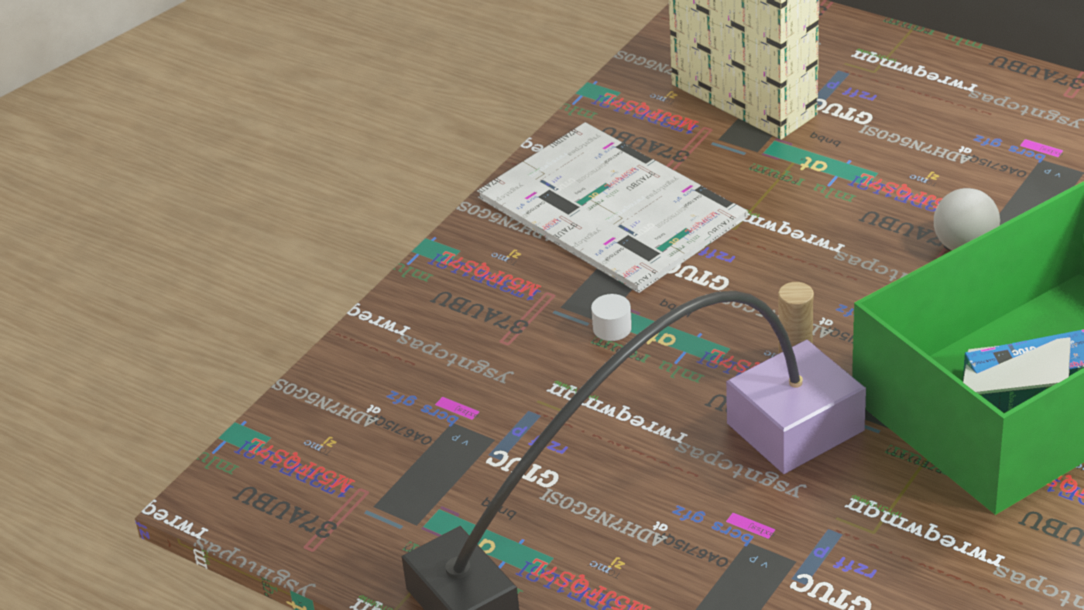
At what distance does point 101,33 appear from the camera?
4.40 meters

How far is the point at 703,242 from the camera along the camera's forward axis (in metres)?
2.40

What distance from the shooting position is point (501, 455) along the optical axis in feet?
7.16

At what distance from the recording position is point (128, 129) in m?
4.19

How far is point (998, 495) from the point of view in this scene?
2065mm

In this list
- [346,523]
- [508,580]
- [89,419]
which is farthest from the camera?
[89,419]

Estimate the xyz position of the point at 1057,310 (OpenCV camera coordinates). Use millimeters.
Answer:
(512, 5, 2283)

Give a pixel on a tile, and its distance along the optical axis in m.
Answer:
[1023,370], 2.143 m

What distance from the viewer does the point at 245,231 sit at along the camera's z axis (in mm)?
3938

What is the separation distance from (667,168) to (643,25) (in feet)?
6.19

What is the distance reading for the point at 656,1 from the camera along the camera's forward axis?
440.2cm

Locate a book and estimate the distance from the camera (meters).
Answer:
(612, 206), 2.447 meters

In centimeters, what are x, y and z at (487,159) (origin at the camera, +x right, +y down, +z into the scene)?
(-9.6, -25.6, 405.0)

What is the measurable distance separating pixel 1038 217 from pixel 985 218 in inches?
3.88

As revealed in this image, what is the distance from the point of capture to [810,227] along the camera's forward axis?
241.4cm

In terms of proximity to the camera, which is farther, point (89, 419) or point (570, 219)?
point (89, 419)

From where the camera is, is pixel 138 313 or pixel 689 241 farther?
pixel 138 313

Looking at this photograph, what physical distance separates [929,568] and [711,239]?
0.51m

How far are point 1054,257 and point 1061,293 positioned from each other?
0.04 meters
